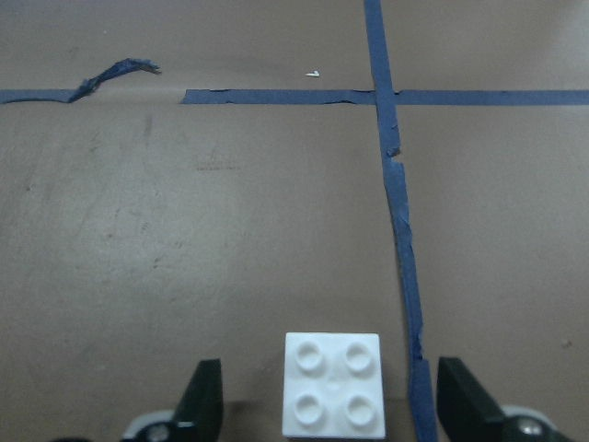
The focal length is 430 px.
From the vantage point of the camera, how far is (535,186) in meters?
0.197

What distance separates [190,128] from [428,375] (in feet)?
0.511

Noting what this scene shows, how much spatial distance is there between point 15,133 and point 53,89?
0.031m

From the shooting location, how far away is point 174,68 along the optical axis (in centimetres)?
23.5

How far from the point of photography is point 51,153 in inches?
8.19

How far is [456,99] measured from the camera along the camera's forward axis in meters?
0.223

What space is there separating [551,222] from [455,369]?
93 millimetres

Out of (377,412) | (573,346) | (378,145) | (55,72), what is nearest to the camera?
(377,412)

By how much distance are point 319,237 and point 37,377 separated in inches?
4.80

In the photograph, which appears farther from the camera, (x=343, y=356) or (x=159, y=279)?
(x=159, y=279)

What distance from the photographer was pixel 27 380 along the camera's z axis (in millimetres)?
159

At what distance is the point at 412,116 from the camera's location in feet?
0.714

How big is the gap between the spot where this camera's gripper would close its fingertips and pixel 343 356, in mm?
24

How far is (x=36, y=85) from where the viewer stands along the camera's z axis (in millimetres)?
230

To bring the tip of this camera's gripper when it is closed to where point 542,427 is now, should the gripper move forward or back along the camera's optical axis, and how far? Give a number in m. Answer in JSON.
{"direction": "back", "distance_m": 0.057}

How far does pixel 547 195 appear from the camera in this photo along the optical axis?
0.640 feet

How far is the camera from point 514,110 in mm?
219

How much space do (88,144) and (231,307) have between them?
0.112m

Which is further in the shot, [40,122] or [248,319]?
[40,122]

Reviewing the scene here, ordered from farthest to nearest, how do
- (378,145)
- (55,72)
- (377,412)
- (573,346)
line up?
(55,72) > (378,145) > (573,346) > (377,412)

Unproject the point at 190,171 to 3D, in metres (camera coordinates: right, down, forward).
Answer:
(-0.050, -0.023, 0.203)

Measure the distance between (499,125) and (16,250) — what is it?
0.763 feet

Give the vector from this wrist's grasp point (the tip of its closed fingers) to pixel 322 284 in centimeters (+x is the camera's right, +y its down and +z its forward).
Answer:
(-0.1, -3.1, 1.6)

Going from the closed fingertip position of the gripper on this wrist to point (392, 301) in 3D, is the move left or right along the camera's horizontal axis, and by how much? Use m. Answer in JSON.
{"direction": "right", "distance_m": 0.027}

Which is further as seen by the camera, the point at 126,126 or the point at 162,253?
the point at 126,126

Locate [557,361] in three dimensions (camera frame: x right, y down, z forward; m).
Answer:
(0.099, 0.053, 0.161)

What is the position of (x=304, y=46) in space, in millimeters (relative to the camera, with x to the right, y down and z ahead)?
(4, -99, 242)
